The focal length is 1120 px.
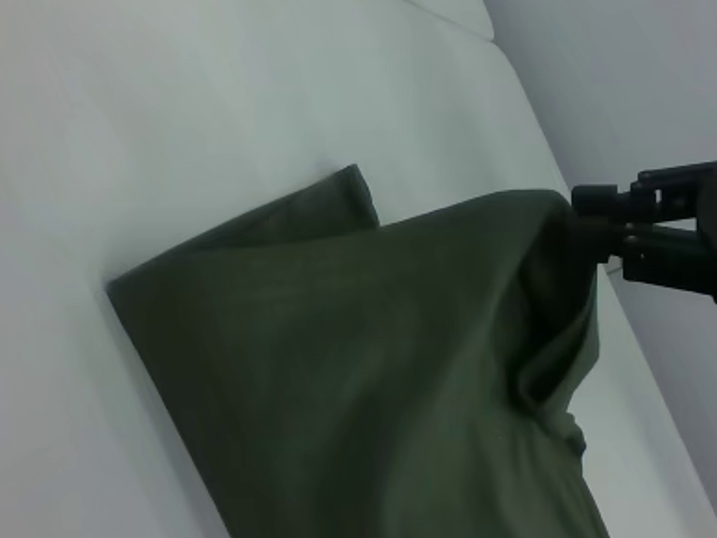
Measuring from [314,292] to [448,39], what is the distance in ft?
1.358

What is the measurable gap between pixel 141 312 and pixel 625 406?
1.596ft

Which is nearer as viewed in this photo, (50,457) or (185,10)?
(50,457)

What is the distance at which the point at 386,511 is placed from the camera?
0.387 metres

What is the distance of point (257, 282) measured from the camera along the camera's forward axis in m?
0.385

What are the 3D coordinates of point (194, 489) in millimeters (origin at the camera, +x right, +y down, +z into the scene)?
(-51, 69, 347)

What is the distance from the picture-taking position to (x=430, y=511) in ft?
1.358

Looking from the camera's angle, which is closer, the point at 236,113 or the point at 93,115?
the point at 93,115

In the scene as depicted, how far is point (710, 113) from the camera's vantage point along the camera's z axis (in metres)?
0.854

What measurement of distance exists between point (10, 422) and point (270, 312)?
0.366 feet

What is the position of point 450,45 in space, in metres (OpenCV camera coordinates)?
(0.063, -0.154, 0.784)

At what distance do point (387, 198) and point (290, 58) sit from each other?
0.087m

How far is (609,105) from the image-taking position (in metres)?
0.888

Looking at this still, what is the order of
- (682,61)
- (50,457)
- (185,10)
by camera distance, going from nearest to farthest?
(50,457) < (185,10) < (682,61)

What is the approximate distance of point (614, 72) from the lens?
88.6 cm

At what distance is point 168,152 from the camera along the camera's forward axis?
0.422m

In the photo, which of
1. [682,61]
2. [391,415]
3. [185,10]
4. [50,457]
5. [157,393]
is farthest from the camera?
[682,61]

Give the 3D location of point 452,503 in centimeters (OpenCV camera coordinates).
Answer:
(3.6, 9.1, 43.3)

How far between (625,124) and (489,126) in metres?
0.159

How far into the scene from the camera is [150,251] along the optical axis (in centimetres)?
38.4

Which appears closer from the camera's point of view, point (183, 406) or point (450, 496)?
point (183, 406)

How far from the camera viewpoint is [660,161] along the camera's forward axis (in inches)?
34.30

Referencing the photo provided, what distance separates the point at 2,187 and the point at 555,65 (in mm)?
642
